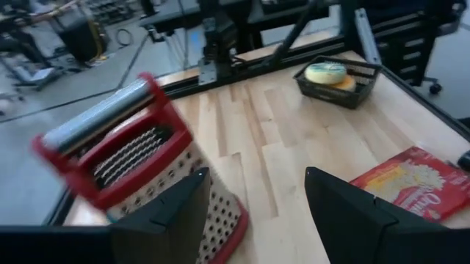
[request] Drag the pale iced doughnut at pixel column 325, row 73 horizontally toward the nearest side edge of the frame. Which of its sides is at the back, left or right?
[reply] left
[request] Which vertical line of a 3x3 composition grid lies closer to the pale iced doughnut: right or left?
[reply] right
